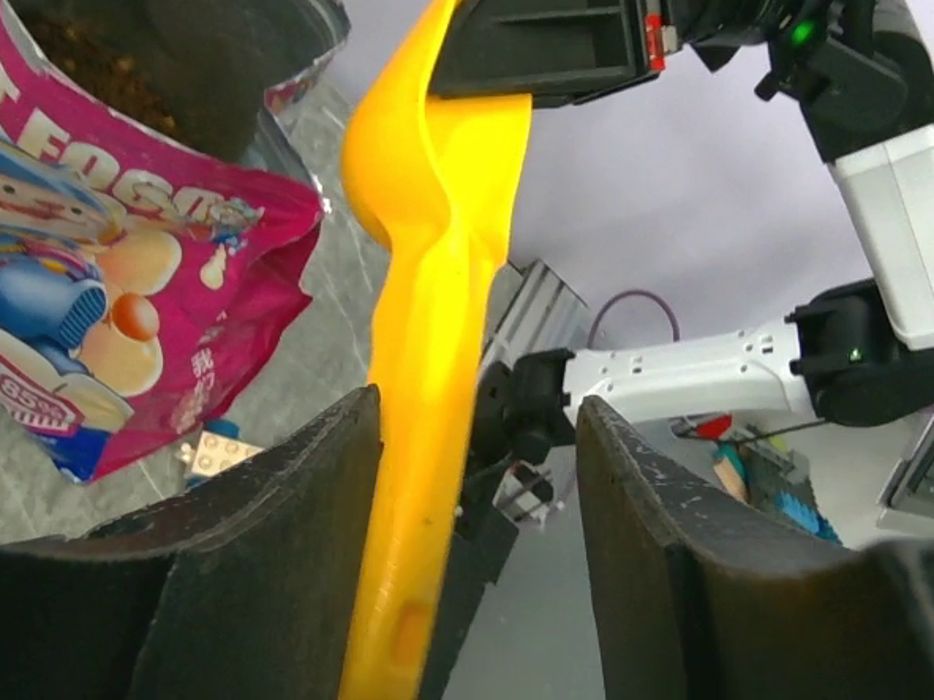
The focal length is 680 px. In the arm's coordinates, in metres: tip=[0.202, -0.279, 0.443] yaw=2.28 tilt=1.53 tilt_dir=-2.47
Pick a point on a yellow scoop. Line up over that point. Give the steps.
Yellow scoop: at (449, 226)
Spot straight below the gripper: (445, 425)
Gap right in the picture ≈ -0.010 m
Gap up in the picture ≈ 0.048 m
Picture right, in the arm's axes = (cos(yaw), sin(yaw)) = (cos(2.28), sin(2.28)) = (-0.651, 0.759)
Picture up, in the arm's axes = (-sin(yaw), cos(yaw)) = (-0.759, -0.651)
Move = gap right × picture right + gap up × picture up = -0.010 × (-0.651, 0.759) + 0.048 × (-0.759, -0.651) = (-0.030, -0.039) m
Goal = tip + move = (0.202, -0.279) + (-0.030, -0.039) = (0.172, -0.318) m
Distance to move = √((-0.030)² + (-0.039)²) = 0.049 m
Lined up to begin with (within 0.02 m)? 0.049 ≥ 0.02, so no
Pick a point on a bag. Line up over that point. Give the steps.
Bag: at (100, 240)
Spot straight below the gripper: (445, 425)
Gap right in the picture ≈ -0.082 m
Gap up in the picture ≈ 0.160 m
Picture right, in the arm's axes = (cos(yaw), sin(yaw)) = (cos(2.28), sin(2.28)) = (-0.651, 0.759)
Picture up, in the arm's axes = (-sin(yaw), cos(yaw)) = (-0.759, -0.651)
Move = gap right × picture right + gap up × picture up = -0.082 × (-0.651, 0.759) + 0.160 × (-0.759, -0.651) = (-0.068, -0.166) m
Goal = tip + move = (0.202, -0.279) + (-0.068, -0.166) = (0.134, -0.445) m
Distance to move = √((-0.068)² + (-0.166)²) = 0.179 m
Lined up to begin with (within 0.02 m)? 0.179 ≥ 0.02, so no
